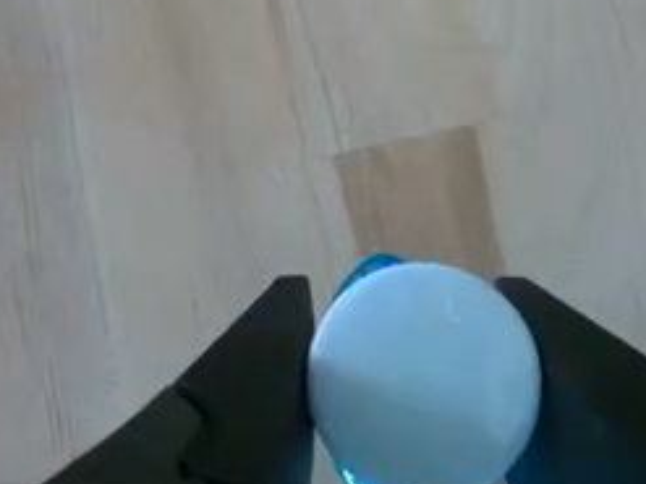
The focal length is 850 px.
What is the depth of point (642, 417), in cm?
6.9
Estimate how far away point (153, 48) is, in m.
0.190
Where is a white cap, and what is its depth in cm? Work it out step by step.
Location: (422, 357)
Edge pixels: (309, 381), (540, 381)
Size in pixels = 540 - 309 = 231 px
Actual size ≈ 2.2 cm
Depth = focal length · actual size / size in pixels = 850 · 2.2 / 231 = 8.1 cm
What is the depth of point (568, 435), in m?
0.075
